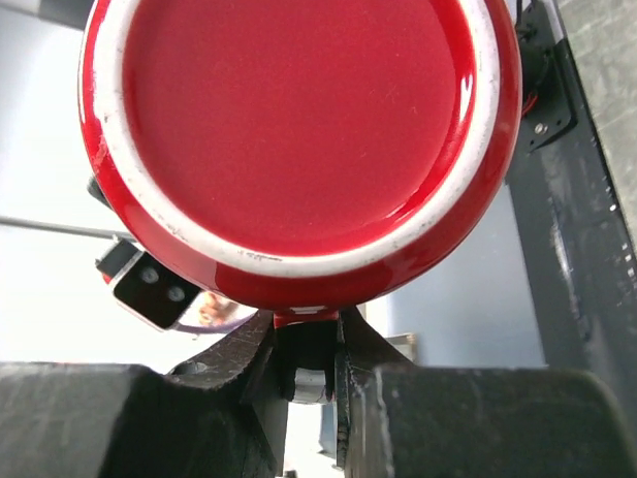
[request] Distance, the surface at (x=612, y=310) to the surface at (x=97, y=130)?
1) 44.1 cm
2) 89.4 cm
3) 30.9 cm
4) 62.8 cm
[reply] 1)
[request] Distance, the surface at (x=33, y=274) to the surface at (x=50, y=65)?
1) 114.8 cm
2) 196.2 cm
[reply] 1)
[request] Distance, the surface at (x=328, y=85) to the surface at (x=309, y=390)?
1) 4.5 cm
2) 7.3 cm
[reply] 2)
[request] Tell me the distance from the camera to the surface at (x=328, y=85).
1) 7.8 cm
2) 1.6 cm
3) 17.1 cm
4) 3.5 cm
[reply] 1)
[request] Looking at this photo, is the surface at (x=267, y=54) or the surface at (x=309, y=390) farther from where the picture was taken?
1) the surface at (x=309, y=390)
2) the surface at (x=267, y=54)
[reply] 1)
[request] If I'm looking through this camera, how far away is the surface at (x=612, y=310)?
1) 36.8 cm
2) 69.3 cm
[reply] 1)
